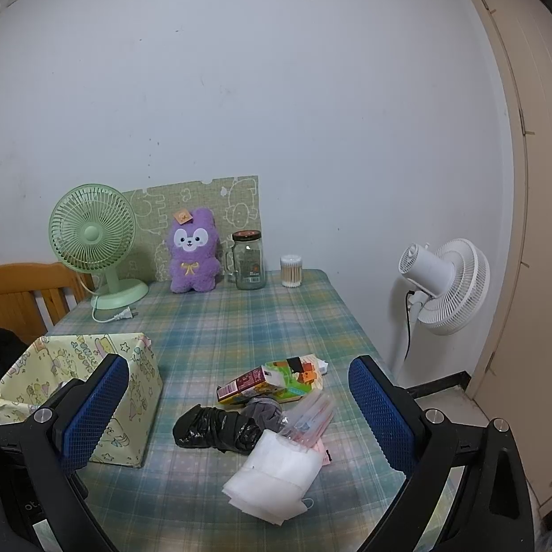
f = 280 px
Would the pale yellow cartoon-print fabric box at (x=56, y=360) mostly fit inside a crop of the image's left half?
yes
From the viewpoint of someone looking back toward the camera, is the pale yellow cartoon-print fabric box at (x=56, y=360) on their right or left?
right
